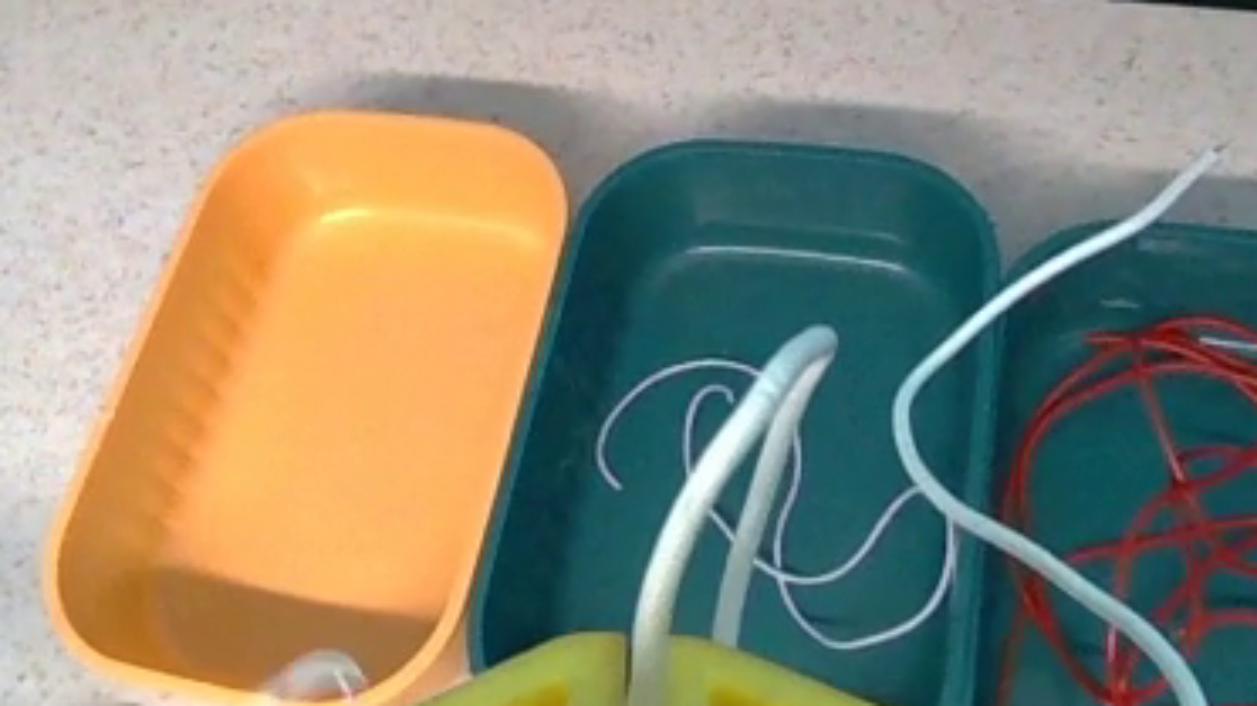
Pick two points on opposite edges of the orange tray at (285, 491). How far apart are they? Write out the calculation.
True span ≈ 24.2 cm
Edge pixels: (235, 693), (372, 111)
Apparent span = sqrt((372 - 235)^2 + (693 - 111)^2) = 598 px
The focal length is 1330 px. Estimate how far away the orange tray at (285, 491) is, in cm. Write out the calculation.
Depth = focal length * true span / apparent span = 1330 * 24.2 / 598 = 53.8 cm
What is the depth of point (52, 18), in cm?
72.7
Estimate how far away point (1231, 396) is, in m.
0.511
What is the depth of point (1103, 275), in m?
0.509
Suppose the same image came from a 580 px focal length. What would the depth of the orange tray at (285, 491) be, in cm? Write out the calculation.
Depth = focal length * true span / apparent span = 580 * 24.2 / 598 = 23.5 cm
